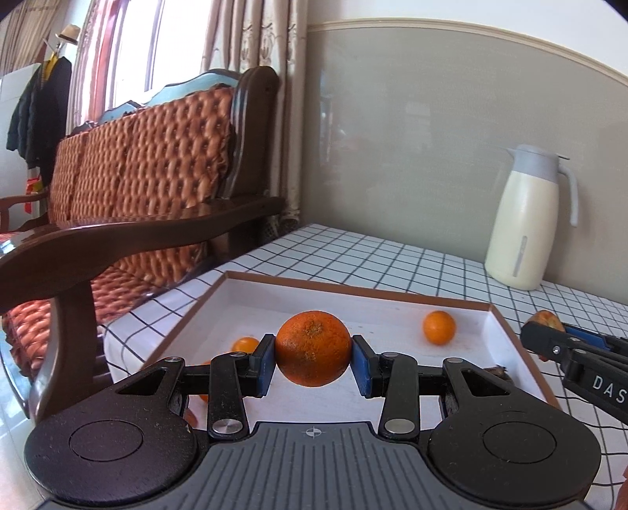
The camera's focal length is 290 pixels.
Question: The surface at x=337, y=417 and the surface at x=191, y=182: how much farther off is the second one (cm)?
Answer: 41.9 centimeters

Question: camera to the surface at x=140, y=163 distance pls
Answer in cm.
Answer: 74.3 centimeters

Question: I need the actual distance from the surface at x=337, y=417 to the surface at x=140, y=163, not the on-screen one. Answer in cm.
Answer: 88.8 centimeters

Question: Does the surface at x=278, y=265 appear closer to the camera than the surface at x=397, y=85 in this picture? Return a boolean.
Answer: True

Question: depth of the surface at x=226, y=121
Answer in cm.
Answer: 59.8 centimeters

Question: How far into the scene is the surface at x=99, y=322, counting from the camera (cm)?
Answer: 47.5 centimeters

